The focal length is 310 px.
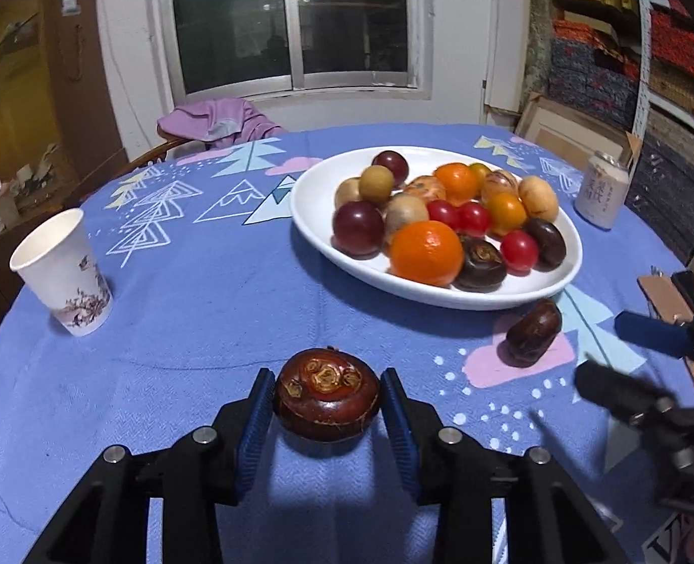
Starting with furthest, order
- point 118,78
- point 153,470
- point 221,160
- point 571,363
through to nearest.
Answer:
point 118,78 → point 221,160 → point 571,363 → point 153,470

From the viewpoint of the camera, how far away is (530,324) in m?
0.146

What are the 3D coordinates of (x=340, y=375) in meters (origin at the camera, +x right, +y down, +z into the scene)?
(-0.002, 0.034, 0.109)

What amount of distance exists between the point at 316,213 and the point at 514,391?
0.651ft

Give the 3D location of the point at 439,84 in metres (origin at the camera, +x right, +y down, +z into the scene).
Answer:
(0.433, -0.905, 1.161)

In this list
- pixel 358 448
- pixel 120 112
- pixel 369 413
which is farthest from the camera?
pixel 120 112

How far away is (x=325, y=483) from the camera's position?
0.118 meters

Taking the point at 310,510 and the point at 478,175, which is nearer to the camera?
the point at 310,510

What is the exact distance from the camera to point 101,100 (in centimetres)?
76.9

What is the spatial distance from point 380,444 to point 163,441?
0.114m

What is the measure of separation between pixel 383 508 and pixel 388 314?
0.382 feet

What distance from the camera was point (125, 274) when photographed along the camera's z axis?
23.2cm

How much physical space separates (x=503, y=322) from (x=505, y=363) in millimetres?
33

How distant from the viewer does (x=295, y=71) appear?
1.112 metres

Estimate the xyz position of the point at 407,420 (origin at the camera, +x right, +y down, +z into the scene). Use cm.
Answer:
(1.8, 4.0, 8.3)

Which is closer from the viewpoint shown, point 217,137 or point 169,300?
point 169,300

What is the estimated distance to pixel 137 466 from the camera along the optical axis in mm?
56

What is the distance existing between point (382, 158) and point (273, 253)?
14.9 centimetres

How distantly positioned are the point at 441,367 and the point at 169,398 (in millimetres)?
157

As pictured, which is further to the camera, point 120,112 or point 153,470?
point 120,112

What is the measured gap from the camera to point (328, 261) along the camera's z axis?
235 mm

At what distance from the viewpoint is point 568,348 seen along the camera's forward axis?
0.561 feet

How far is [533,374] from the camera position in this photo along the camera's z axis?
159 millimetres
